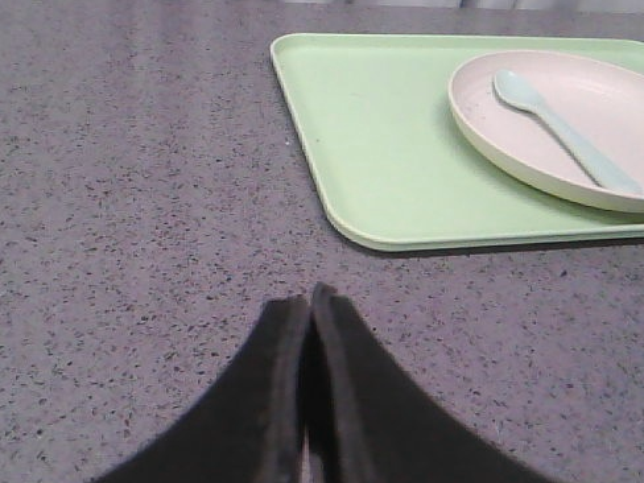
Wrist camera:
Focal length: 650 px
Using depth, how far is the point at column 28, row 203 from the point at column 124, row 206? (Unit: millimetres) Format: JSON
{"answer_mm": 51}
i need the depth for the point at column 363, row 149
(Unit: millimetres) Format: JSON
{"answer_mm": 430}
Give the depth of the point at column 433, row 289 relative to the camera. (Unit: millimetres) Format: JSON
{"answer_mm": 340}
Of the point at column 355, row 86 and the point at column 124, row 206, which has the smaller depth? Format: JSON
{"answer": "point at column 124, row 206"}
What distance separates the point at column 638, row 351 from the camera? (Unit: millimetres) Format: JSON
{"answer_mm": 325}
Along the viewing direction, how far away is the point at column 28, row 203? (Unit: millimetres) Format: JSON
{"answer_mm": 351}
